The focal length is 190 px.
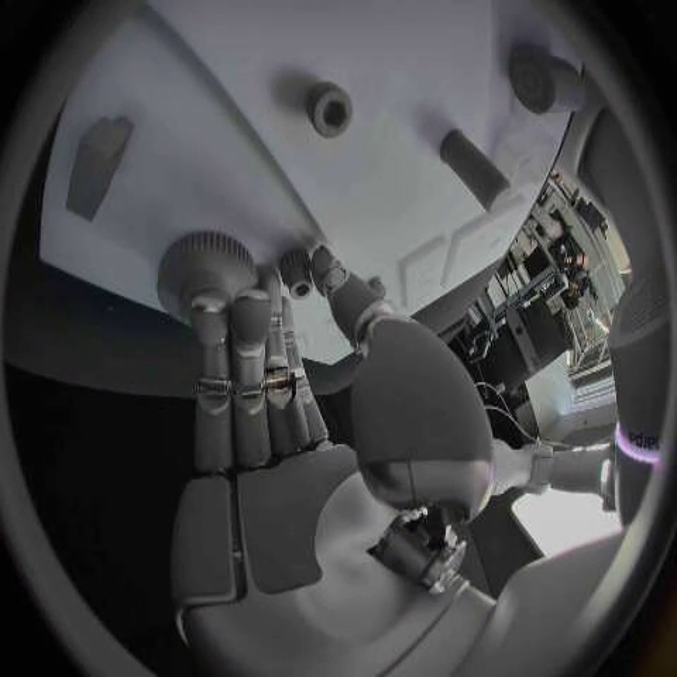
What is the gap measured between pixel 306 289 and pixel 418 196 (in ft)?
0.286

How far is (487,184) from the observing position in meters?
0.056

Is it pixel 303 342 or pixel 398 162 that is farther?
pixel 303 342

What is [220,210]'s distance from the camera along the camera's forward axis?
0.075 meters

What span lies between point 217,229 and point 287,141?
2.02 inches

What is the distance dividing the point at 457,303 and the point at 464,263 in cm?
24.0

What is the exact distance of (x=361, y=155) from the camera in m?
0.071

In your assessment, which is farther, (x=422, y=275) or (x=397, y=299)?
(x=397, y=299)

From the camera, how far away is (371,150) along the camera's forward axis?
0.229 feet

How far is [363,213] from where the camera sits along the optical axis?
10.1cm

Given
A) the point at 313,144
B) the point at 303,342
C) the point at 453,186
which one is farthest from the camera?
the point at 303,342

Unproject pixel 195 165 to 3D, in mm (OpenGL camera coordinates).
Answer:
(-56, 56, -54)

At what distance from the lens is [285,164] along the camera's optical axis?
63 millimetres

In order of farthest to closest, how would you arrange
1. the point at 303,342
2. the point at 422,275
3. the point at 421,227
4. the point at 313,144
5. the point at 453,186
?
the point at 303,342, the point at 422,275, the point at 421,227, the point at 453,186, the point at 313,144

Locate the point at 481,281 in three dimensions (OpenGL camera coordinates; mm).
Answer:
(329, 99, -340)

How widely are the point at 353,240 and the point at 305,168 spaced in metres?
0.059

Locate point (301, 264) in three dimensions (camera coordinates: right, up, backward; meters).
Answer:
(-0.020, 0.037, -0.115)

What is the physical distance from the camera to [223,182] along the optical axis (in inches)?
2.59

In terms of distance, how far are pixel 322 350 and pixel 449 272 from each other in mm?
201

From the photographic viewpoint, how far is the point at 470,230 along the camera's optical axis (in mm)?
152

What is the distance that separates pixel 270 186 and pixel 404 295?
0.193 metres

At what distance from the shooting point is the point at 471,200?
121 mm

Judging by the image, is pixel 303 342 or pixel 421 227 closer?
pixel 421 227
